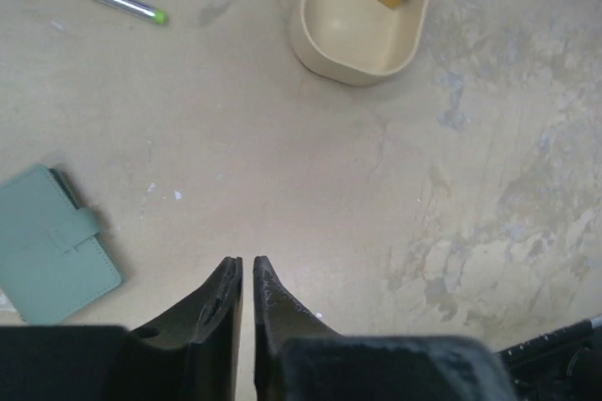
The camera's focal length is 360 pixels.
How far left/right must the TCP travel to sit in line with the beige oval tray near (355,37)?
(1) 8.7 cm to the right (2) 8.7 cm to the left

1

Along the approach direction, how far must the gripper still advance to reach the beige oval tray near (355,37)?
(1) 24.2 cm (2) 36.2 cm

1

